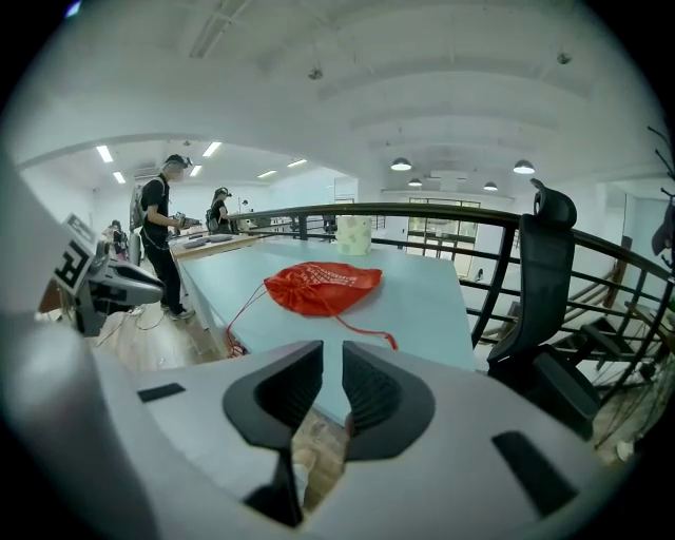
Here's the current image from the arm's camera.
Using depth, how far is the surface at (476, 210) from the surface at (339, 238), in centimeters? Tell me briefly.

~72.2 cm

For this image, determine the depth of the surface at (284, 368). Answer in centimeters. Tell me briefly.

Roughly 6.9 cm from the viewpoint.

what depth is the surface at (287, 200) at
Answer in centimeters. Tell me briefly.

It's about 617.1 cm away.

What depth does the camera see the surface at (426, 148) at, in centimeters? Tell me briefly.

Estimated at 382.7 cm.

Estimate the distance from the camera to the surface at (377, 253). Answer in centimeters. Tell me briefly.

Somewhere near 78.7 cm.

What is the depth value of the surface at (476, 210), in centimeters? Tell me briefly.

Close to 61.6 cm.

